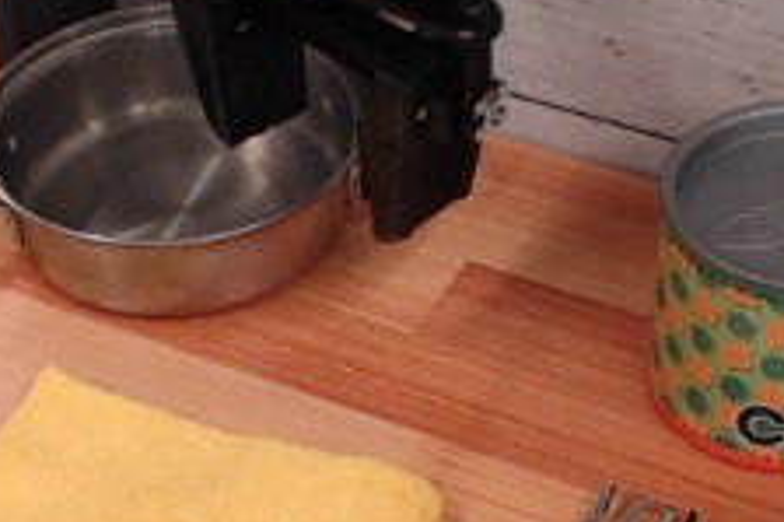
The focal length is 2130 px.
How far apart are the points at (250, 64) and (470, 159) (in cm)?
6.2
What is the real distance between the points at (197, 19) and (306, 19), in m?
0.030
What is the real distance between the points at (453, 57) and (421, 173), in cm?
3.7
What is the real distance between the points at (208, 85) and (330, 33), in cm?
4.6
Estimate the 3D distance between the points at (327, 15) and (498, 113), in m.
0.047
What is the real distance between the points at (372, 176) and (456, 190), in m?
0.027
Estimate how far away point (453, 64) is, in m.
0.456
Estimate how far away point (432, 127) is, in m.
0.462
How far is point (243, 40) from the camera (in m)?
0.502
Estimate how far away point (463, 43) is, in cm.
44.4
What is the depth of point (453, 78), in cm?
45.6
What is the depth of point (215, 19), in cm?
49.1
